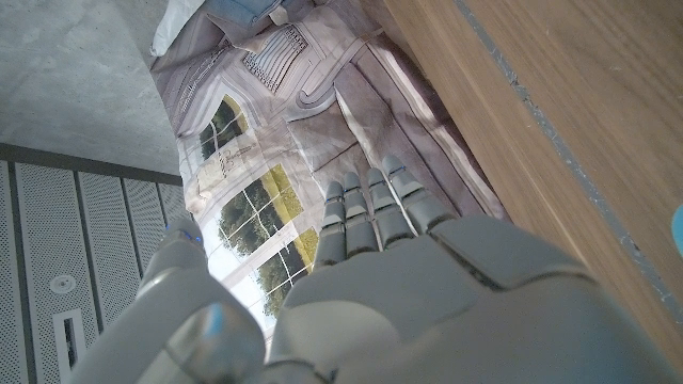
Given the curtain @ (x=268, y=160) and point (x=160, y=216), return the one farther from the camera.
Point (x=160, y=216)
Report the depth value at point (x=59, y=195).
107.1 cm
Depth to point (x=253, y=218), please.
66.2 cm
Is distance camera to point (x=89, y=238) smaller than 61 cm? True or false?
False
So how far away from us is point (x=178, y=34) in this picture?
86.5 cm
Work out whether point (x=526, y=133) or point (x=481, y=149) is the more distant one.
Point (x=481, y=149)
What's the length of the vector from point (x=526, y=133) to the curtain @ (x=268, y=160)?
57.3 cm
